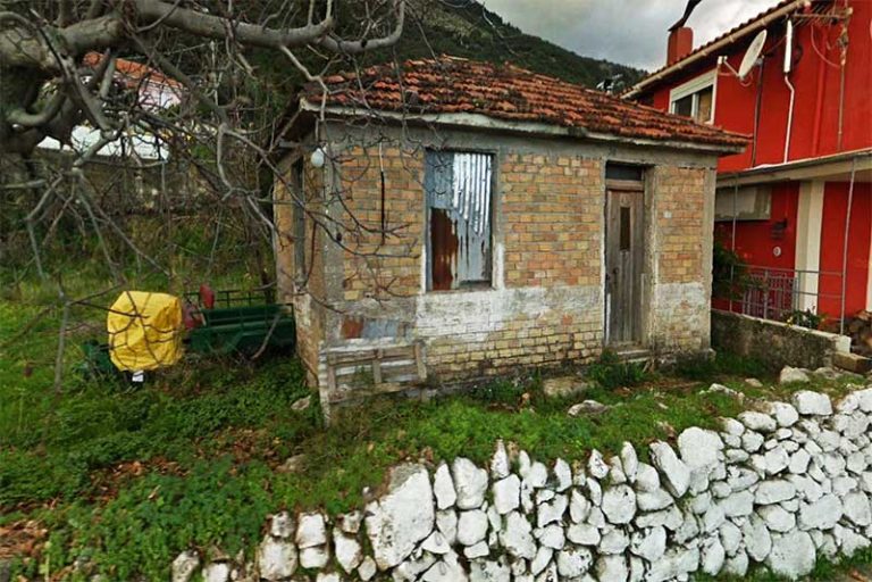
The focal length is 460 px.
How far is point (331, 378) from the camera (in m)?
5.031
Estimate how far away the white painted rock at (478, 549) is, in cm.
353.1
